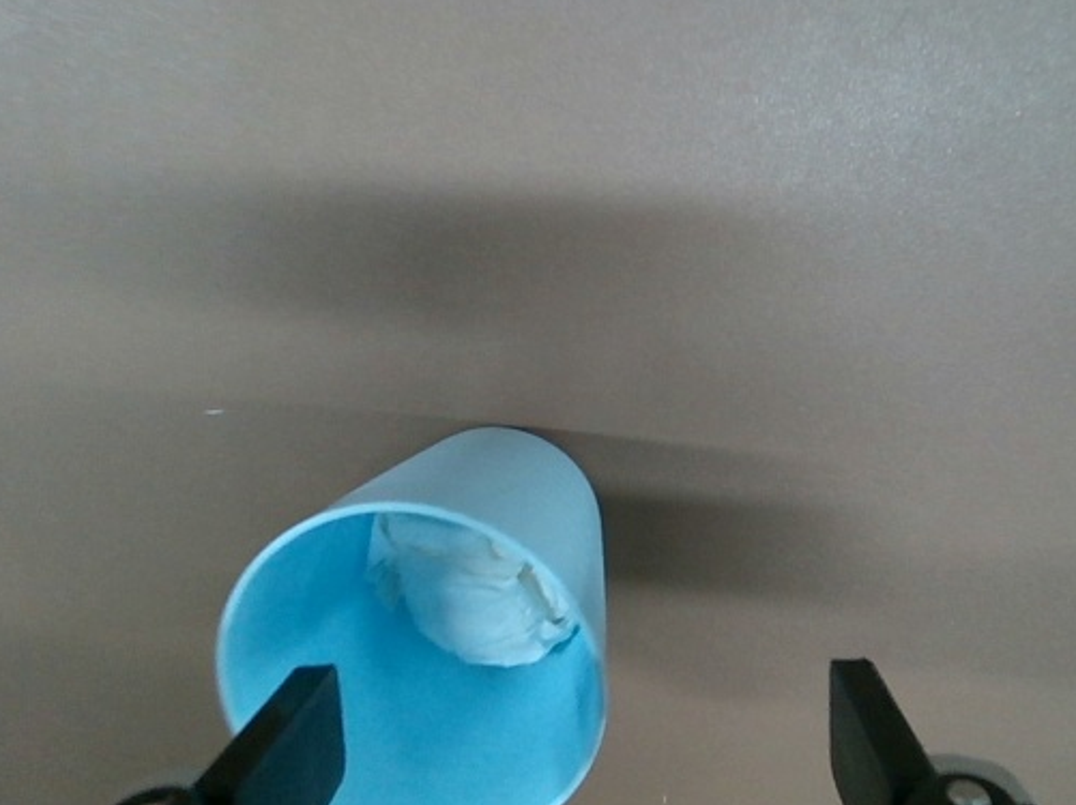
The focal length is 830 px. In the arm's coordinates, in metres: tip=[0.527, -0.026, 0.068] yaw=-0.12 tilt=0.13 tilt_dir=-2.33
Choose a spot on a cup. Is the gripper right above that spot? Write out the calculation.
Cup: pixel (469, 752)
Where the gripper would land: (599, 623)
Offset right in the image ≈ -0.030 m
Offset up in the image ≈ -0.032 m
Image right, in the arm's axes = (cos(yaw), sin(yaw)) = (cos(-0.12), sin(-0.12)) = (0.993, -0.120)
Image up, in the arm's axes = (-sin(yaw), cos(yaw)) = (0.120, 0.993)
Move = offset right × image right + offset up × image up = -0.030 × (0.993, -0.120) + (-0.032) × (0.120, 0.993) = (-0.034, -0.028) m
Goal = tip + move = (0.527, -0.026) + (-0.034, -0.028) = (0.493, -0.054) m
Distance to move = √((-0.034)² + (-0.028)²) = 0.044 m
Lined up (within 0.02 m)? 0.044 ≥ 0.02, so no
